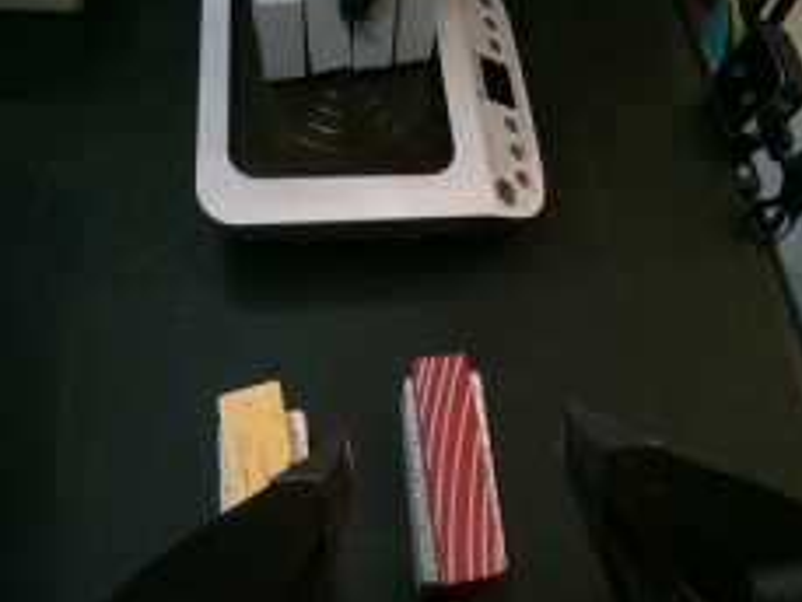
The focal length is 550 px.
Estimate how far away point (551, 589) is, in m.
0.248
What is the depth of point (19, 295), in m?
0.244
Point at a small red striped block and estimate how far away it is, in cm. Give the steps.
Position in the image: (457, 512)
Edges: (412, 475), (492, 465)
Span in pixels = √((492 - 412)² + (475 - 465)²) = 81 px
Real span ≈ 3.4 cm
Depth = focal length × real span / span in pixels = 550 × 3.4 / 81 = 23.1 cm
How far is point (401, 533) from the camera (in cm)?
24.3
